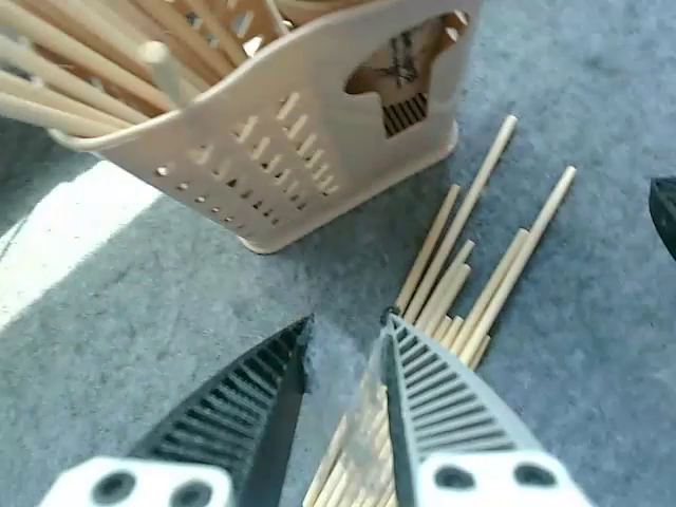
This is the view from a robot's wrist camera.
How far off is the loose chopsticks at (465,275) from whoever took this picture? Answer: Approx. 10.2 inches
How far off is the surface at (562,388) from whoever took this picture? Answer: Approx. 9.5 inches
How far off is the surface at (213,480) from whoever took this picture? Answer: Approx. 2.9 inches
How far off is the basket at (296,137) from whoever took this picture? Answer: Approx. 7.2 inches
How far off is the surface at (423,480) from whoever took this picture? Answer: Approx. 2.9 inches
How far off is the surface at (72,145) from whoever took this picture? Answer: Approx. 5.4 inches
Which one is more in the foreground, the surface at (330,161) or the surface at (11,361)? Answer: The surface at (330,161)
